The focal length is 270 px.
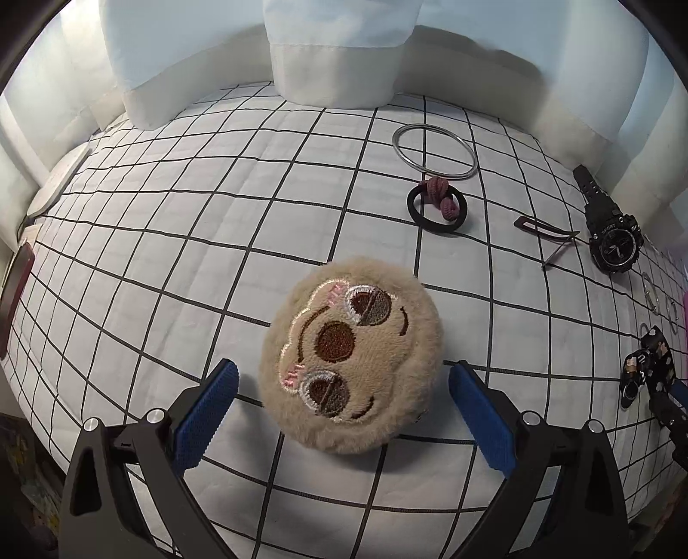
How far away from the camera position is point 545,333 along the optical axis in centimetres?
12.5

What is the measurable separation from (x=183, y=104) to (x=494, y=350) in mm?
392

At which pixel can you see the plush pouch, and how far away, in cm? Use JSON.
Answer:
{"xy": [351, 370], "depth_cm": 8.2}

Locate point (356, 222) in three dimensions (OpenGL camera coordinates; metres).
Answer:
(0.007, 0.038, -0.152)

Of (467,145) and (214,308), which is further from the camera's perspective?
(467,145)

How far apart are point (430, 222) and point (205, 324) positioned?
139 mm

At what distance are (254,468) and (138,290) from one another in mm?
128

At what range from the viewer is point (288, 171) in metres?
0.17

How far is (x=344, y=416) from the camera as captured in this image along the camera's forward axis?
0.258 feet

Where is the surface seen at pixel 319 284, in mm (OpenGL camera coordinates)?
(-9, 1, -96)

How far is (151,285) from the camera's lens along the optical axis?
5.29 inches

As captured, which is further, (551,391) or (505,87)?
(505,87)

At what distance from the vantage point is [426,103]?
0.22 meters

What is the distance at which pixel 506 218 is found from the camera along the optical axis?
15.8 centimetres

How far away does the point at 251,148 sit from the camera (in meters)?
0.18

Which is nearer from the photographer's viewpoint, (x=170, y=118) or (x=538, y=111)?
(x=538, y=111)

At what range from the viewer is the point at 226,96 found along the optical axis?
0.760 feet

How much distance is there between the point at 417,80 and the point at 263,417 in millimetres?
331
